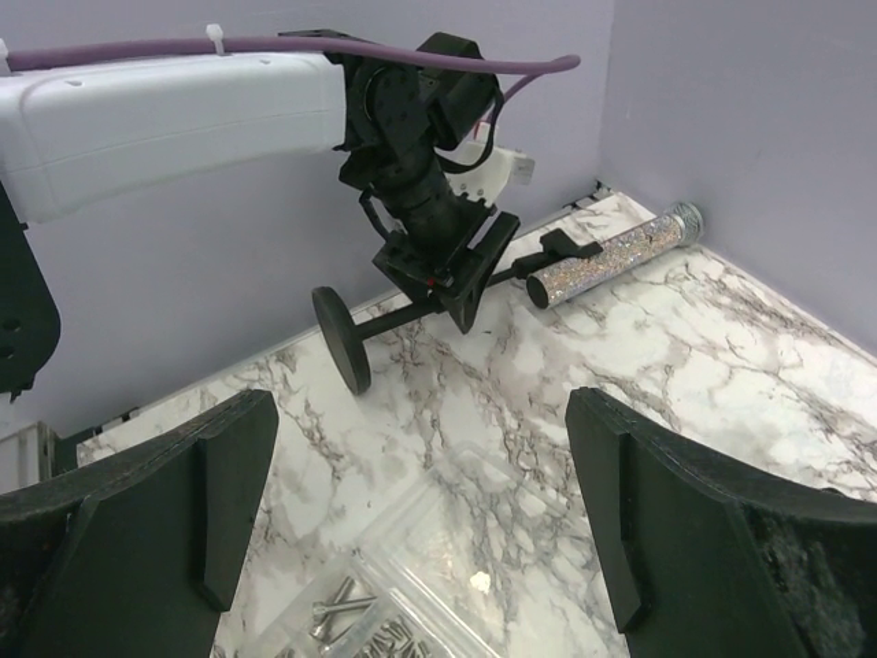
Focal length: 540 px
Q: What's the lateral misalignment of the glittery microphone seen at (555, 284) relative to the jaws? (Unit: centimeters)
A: With respect to the gripper tips, the lateral displacement of the glittery microphone seen at (555, 284) is 12.5 cm right.
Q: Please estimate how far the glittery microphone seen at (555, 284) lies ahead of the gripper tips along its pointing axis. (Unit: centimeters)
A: The remaining forward travel before the fingers are even with the glittery microphone seen at (555, 284) is 31.1 cm.
